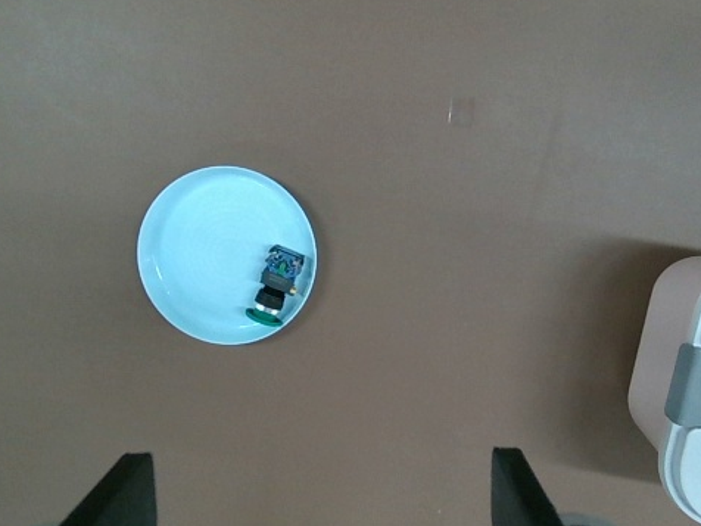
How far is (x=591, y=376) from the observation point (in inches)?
23.82

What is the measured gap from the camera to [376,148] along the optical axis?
579 millimetres

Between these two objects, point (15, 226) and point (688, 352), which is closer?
point (688, 352)

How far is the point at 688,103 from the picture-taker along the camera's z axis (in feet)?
1.827

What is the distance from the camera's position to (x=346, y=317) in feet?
1.997

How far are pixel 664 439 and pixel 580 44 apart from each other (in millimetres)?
373

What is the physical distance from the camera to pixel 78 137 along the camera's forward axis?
593 mm

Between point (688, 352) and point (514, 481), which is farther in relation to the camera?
point (688, 352)

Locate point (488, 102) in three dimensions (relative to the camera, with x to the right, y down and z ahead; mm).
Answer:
(139, -162, 566)

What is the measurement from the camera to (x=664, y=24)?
0.546m

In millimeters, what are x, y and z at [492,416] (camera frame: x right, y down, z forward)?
(153, 165, 617)

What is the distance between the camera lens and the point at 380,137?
577 millimetres

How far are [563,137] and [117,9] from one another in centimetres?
47.0

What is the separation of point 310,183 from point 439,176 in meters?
0.133

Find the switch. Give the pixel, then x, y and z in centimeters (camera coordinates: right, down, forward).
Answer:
(279, 280), at (-7.1, 1.7, 57.6)

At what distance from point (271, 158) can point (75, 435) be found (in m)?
0.379

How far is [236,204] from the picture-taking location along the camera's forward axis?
59.2cm

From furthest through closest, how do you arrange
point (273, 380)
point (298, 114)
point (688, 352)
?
point (273, 380)
point (298, 114)
point (688, 352)

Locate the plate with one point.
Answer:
[203, 246]
